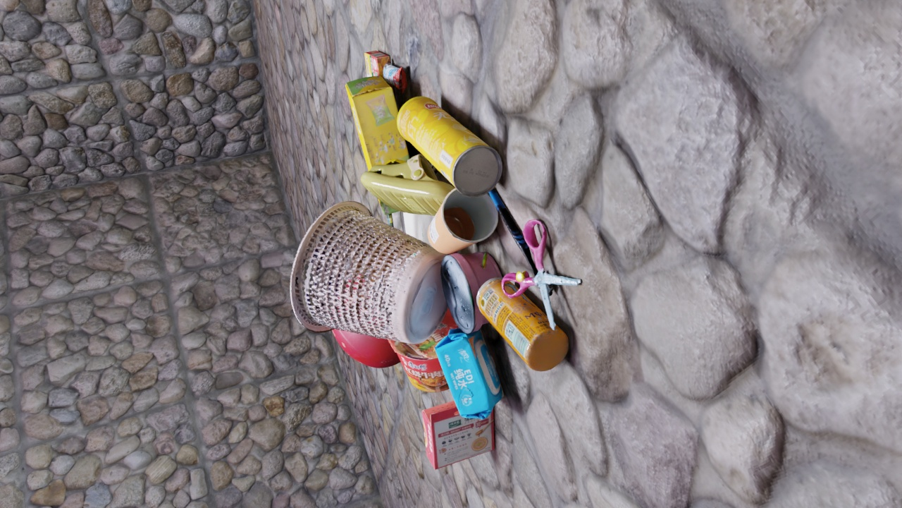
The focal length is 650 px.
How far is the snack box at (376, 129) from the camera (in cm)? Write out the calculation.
Endpoints: (365, 77), (389, 164)
Physical size ≈ 15.8 cm
Apparent size = √((389 − 365)² + (164 − 77)²) = 90 px
Distance = focal length × physical size / apparent size = 650 × 15.8 / 90 = 114.1 cm
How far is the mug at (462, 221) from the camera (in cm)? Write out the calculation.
Endpoints: (430, 223), (498, 223)
Physical size ≈ 9.5 cm
Apparent size = 498 − 430 = 68 px
Distance = focal length × physical size / apparent size = 650 × 9.5 / 68 = 90.8 cm
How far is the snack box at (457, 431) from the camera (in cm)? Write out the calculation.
Endpoints: (424, 435), (495, 435)
Physical size ≈ 11.9 cm
Apparent size = 495 − 424 = 71 px
Distance = focal length × physical size / apparent size = 650 × 11.9 / 71 = 108.9 cm
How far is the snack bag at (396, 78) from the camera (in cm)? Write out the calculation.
Endpoints: (383, 66), (407, 85)
Physical size ≈ 5.3 cm
Apparent size = √((407 − 383)² + (85 − 66)²) = 31 px
Distance = focal length × physical size / apparent size = 650 × 5.3 / 31 = 111.1 cm
